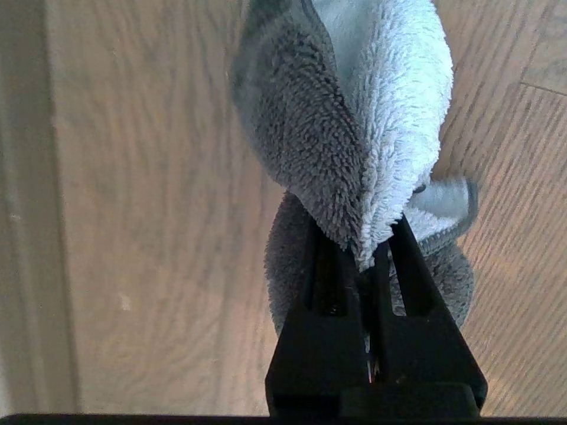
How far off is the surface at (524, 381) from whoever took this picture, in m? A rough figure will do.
Roughly 0.25 m
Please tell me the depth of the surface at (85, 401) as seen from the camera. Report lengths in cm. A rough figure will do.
Roughly 36 cm
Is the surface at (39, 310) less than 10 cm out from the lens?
No
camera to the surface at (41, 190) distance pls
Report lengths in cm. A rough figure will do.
Roughly 24 cm
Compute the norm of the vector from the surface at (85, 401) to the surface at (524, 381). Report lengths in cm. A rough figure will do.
Roughly 36 cm
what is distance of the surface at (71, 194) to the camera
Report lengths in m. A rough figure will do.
Roughly 0.25 m
